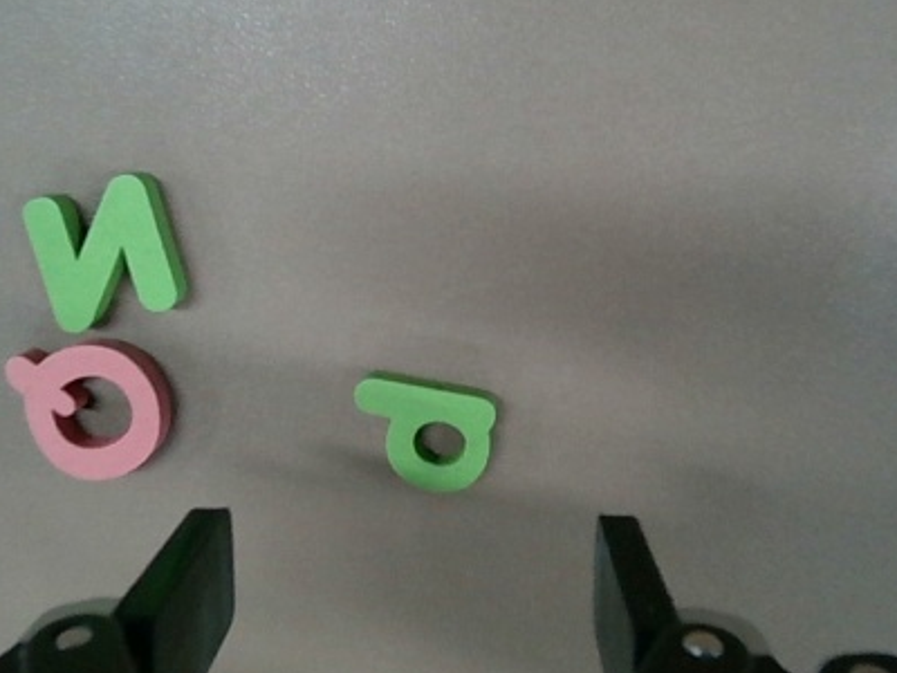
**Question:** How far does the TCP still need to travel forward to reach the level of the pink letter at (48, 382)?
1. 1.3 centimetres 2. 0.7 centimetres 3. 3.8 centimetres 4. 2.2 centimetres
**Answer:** 3

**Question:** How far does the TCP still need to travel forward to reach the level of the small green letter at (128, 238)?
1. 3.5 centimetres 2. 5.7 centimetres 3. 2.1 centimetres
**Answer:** 1

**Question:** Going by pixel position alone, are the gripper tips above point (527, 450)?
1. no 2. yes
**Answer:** 1

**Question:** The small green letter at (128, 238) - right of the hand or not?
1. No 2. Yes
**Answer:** 1

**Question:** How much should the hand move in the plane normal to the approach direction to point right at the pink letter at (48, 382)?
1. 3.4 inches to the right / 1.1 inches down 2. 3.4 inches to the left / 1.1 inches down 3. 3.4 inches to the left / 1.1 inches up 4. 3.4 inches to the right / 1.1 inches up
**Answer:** 3

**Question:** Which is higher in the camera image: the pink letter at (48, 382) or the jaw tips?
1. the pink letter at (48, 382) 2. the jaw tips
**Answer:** 1

